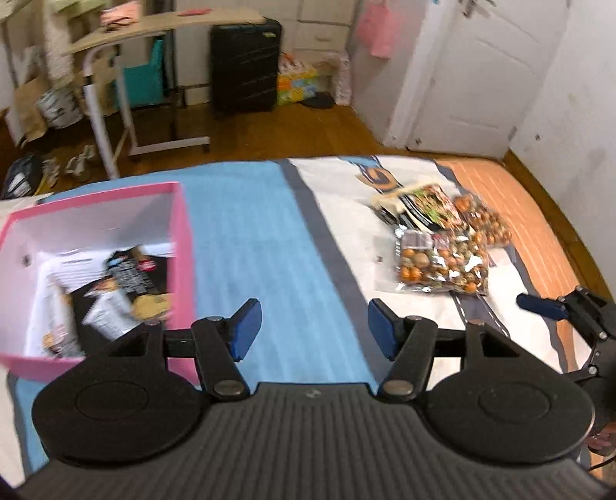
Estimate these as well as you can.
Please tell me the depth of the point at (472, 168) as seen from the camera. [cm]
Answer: Approx. 61.3 cm.
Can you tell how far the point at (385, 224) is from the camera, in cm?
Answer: Approx. 44.9 cm.
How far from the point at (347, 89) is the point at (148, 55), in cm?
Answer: Approx. 122.5 cm.
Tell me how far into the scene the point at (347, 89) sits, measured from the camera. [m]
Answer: Approx. 1.626 m.
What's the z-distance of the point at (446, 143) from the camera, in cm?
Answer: Approx. 146.1 cm.
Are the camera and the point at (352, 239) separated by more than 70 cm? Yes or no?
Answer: No.
